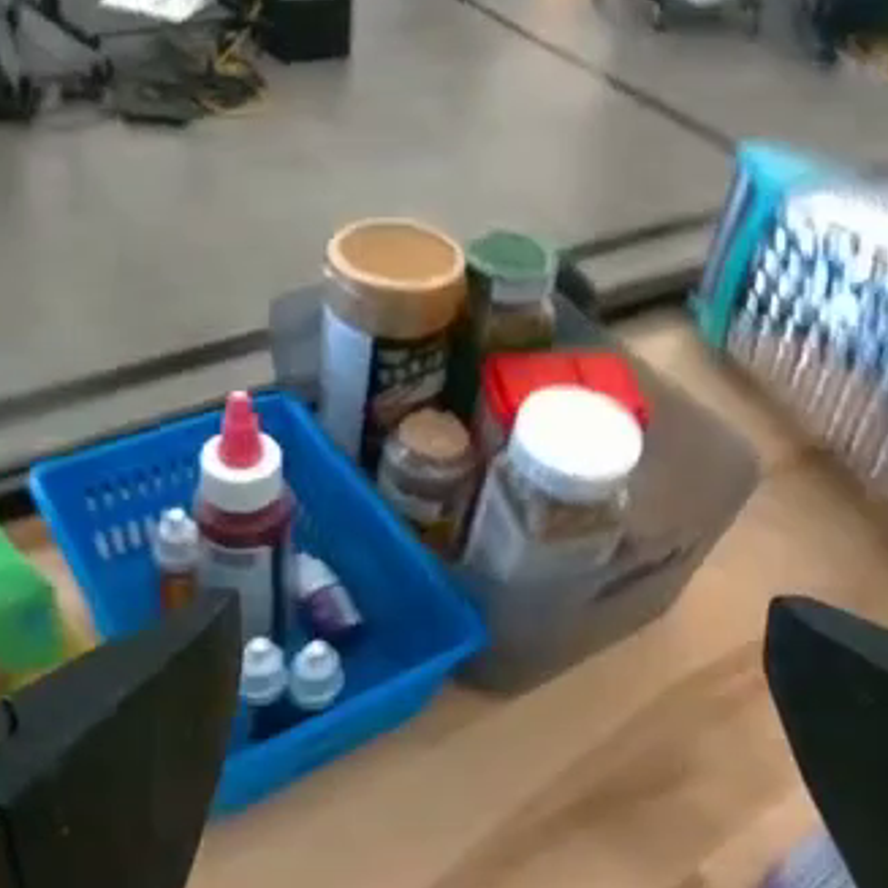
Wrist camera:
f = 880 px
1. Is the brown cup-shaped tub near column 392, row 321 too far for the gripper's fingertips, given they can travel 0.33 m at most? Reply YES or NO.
NO
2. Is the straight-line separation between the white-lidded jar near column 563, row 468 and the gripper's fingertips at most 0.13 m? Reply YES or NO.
NO
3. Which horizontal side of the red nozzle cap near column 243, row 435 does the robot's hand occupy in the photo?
right
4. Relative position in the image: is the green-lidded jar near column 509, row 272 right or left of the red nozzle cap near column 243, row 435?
right
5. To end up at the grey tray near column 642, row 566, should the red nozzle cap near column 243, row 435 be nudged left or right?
right
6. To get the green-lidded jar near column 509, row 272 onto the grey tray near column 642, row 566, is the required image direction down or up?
down
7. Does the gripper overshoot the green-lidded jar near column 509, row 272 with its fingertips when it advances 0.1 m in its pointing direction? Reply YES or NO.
NO
